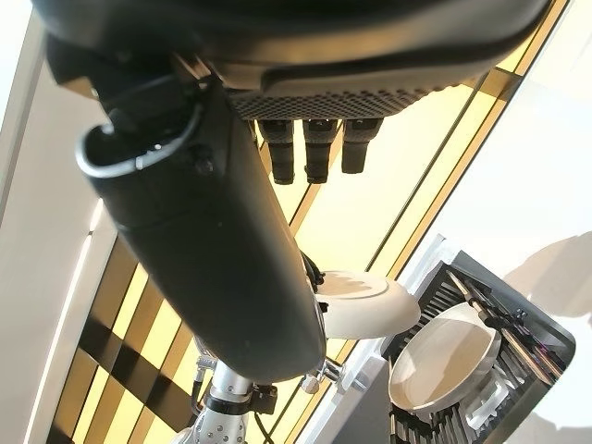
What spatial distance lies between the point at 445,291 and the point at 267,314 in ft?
1.721

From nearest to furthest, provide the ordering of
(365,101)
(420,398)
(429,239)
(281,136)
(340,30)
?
(340,30), (365,101), (281,136), (420,398), (429,239)

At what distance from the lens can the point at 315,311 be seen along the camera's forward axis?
0.089 meters

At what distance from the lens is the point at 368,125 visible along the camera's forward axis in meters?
0.141

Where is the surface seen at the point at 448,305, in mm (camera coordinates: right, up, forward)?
(278, -133, 504)

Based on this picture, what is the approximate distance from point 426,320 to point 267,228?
554 millimetres

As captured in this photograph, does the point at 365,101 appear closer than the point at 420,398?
Yes

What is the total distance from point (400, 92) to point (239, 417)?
0.357 meters

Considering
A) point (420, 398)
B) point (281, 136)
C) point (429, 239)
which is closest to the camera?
point (281, 136)

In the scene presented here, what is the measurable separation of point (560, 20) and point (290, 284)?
2.642 feet

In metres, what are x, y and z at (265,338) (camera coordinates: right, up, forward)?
(-0.007, -0.027, 0.071)

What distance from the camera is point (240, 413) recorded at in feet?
1.032

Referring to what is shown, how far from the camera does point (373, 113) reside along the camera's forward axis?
0.257 ft

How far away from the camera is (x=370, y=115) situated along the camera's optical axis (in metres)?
0.081

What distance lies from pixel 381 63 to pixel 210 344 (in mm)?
71

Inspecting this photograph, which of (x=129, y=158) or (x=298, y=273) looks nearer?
(x=129, y=158)

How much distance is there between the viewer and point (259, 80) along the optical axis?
5.2 centimetres

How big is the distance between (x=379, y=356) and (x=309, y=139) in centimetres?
53.6

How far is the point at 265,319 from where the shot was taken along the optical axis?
0.069 metres

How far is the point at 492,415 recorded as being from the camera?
0.311m

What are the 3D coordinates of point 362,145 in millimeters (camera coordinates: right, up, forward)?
(41, 51, 165)

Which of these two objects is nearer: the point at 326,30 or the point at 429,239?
the point at 326,30

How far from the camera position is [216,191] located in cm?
5.0
